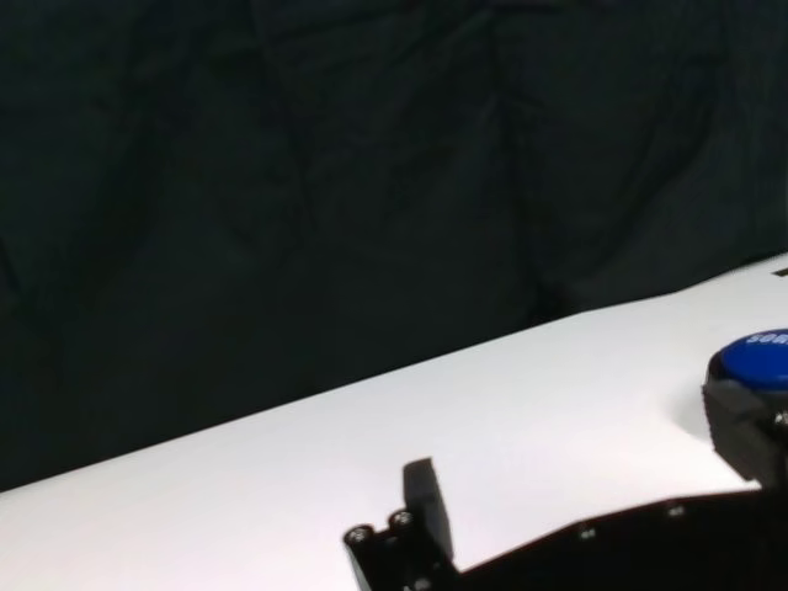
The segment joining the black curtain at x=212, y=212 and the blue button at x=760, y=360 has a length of 36 cm.
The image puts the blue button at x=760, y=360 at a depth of 38 cm.
